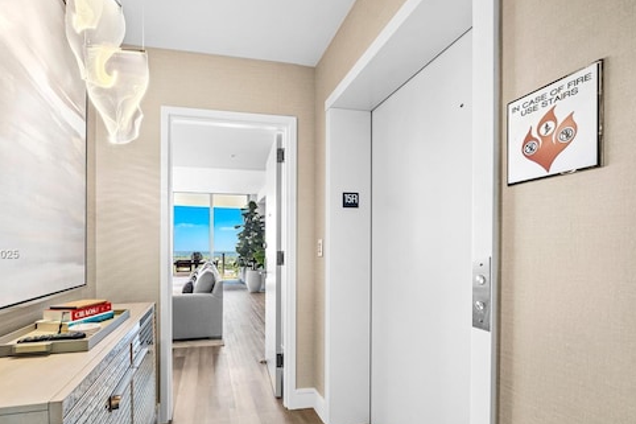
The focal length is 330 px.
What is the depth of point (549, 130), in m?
0.795
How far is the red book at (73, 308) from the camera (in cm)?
134.2
